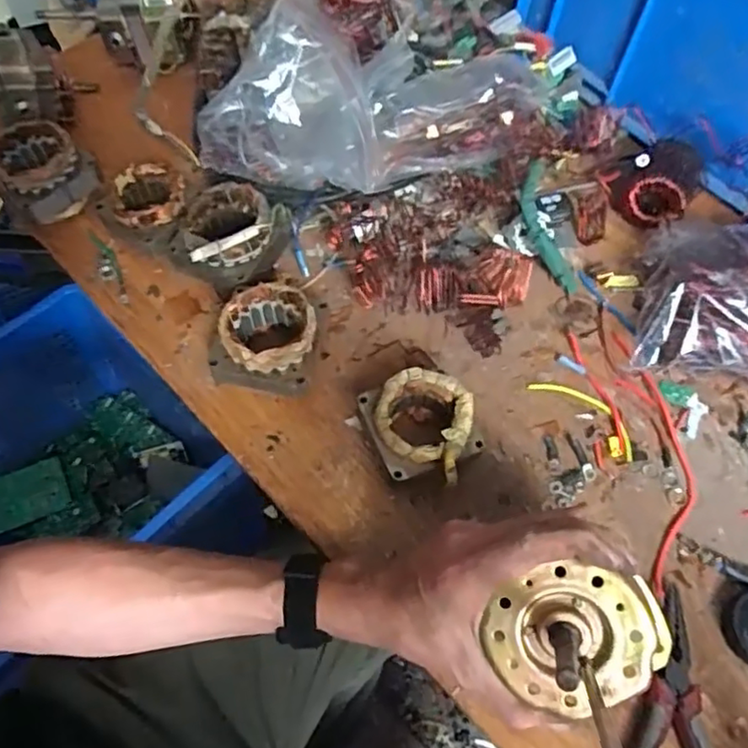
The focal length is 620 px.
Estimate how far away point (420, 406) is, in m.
0.426
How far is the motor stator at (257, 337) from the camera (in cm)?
49.1
